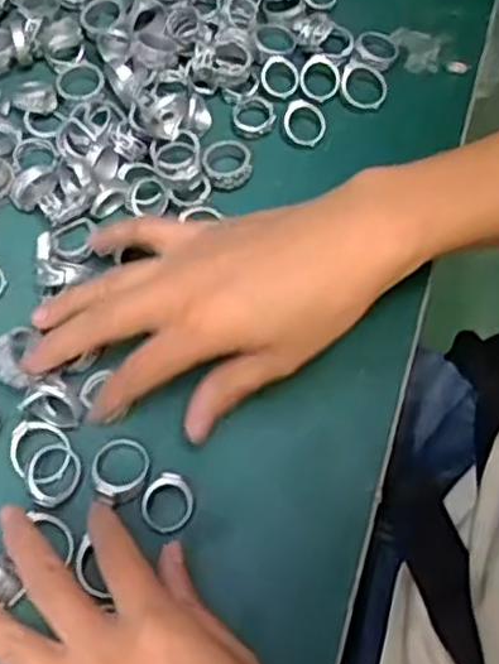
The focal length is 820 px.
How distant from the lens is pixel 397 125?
449 mm

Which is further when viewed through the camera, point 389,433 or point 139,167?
point 139,167

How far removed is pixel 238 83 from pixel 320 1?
0.085 metres

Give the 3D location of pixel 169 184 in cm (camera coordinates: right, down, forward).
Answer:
(-4.1, -7.6, 41.0)

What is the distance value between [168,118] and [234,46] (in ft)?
0.194

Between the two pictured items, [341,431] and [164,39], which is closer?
[341,431]

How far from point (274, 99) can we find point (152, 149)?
0.251ft

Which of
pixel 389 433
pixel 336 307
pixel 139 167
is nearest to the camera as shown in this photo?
pixel 336 307

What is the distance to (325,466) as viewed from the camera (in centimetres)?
38.0

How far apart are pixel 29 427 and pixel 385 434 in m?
0.160

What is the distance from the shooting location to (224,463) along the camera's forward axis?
0.378 meters

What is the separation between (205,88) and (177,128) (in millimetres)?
35

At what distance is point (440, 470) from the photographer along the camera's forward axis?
0.479 meters

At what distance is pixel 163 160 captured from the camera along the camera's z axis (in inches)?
16.59

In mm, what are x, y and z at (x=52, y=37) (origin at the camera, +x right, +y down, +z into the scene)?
(-112, -168, 446)

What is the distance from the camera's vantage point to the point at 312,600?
0.369m

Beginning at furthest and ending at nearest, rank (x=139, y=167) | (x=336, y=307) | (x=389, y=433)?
(x=139, y=167) > (x=389, y=433) > (x=336, y=307)

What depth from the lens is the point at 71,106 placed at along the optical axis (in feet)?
1.437

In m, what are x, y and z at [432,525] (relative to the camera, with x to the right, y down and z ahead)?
(0.097, 0.102, 0.457)

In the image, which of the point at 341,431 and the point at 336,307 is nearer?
the point at 336,307

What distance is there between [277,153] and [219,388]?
14.7cm

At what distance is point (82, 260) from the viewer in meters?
0.406

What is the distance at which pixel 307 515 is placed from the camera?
14.86 inches
